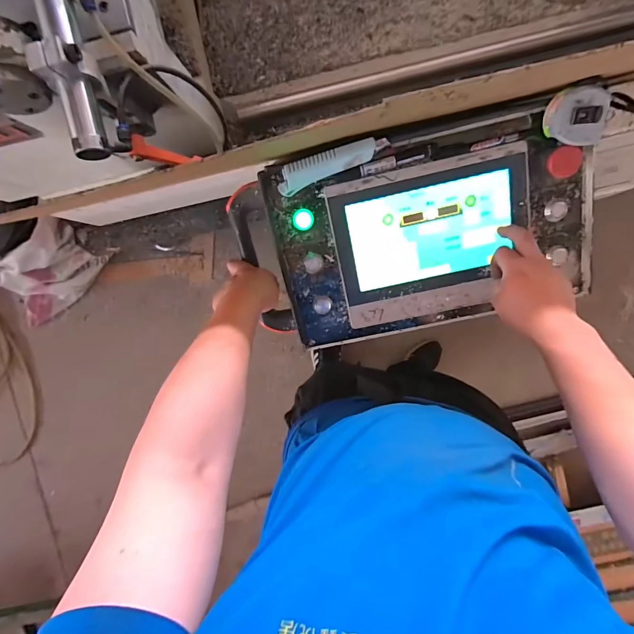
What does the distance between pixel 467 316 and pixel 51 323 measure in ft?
5.077

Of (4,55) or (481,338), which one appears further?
(481,338)

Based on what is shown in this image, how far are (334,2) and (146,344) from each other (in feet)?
4.494

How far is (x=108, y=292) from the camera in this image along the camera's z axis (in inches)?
57.01

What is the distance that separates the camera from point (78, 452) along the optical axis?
61.60 inches

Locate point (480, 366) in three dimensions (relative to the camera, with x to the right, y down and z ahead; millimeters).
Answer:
(589, 179, 1356)

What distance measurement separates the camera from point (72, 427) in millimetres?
1557

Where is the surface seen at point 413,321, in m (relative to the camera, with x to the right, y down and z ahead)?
(0.149, 0.007, 0.583)

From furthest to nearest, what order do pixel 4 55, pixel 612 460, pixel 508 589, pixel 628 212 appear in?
1. pixel 628 212
2. pixel 4 55
3. pixel 612 460
4. pixel 508 589

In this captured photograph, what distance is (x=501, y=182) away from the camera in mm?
514

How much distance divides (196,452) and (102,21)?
489 millimetres

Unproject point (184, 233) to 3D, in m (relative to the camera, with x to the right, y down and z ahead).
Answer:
(-0.412, -0.259, 1.165)

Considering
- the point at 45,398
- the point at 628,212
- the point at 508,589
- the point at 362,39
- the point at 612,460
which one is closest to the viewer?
the point at 508,589

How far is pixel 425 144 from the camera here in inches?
19.36

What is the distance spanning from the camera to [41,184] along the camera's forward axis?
85.5 cm

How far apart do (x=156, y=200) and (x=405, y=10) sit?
0.786m

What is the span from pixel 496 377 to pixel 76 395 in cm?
165.3

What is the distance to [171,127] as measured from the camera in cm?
58.4

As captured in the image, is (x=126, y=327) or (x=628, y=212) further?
(x=126, y=327)

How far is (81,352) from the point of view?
1.529m

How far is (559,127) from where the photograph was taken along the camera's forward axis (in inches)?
18.12

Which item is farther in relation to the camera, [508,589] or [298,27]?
[298,27]

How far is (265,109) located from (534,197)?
1.976 feet
